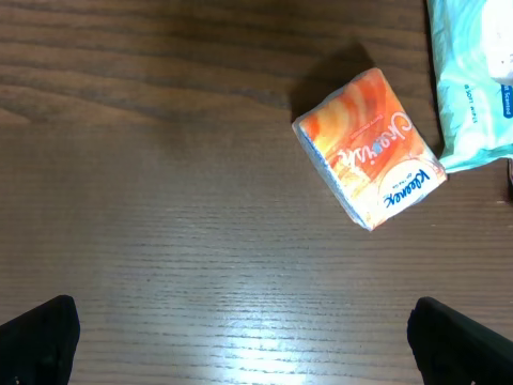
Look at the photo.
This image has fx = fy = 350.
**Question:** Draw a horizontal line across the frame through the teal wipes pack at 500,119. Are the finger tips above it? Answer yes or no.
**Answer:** no

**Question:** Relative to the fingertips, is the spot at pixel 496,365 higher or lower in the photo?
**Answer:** lower

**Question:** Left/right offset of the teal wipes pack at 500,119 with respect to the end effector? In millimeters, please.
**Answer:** right: 135 mm

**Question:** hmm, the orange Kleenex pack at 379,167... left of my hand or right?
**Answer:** right

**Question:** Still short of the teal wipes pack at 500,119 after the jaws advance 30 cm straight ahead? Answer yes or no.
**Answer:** no

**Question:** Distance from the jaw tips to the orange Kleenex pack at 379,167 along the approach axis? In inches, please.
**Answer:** 3.9 in

